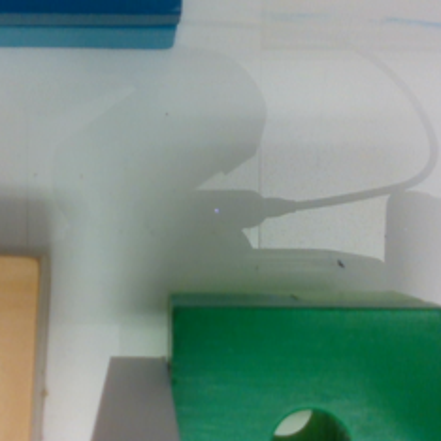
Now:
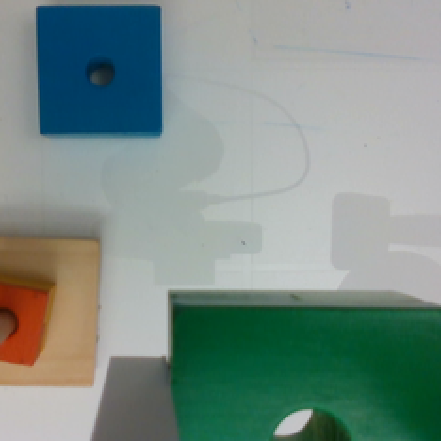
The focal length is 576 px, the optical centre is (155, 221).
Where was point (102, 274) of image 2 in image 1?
[52, 325]
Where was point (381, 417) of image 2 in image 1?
moved
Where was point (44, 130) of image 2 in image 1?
out of view
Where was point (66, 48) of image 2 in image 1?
out of view
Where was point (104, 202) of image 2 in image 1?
[58, 179]
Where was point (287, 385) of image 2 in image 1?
moved
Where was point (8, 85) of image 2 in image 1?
out of view
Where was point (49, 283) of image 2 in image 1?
out of view
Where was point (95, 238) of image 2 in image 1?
[34, 252]
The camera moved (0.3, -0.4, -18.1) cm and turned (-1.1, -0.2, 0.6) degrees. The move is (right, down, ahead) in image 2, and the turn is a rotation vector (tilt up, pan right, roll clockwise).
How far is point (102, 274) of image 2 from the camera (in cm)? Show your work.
In image 1: (52, 325)
Lens distortion: small
Corrected for the turn = (52, 325) rotated by (1.1, 0.2, -0.6) degrees = (55, 315)
Shift in x = 55 - 102 = -47 px
Pixels from centre = 55 - 155 = -100 px
Depth = (focal length * move right - pixels from centre * move ahead) / shift = (576 * 0.3 - (-100) * (-18.1)) / (-47) = (172.8 - 1810) / (-47) = -1637.2 / (-47) = 34.8 cm
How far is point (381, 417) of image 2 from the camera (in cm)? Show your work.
In image 1: it moved, so can't triangulate
Estimated depth: about 12.2 cm
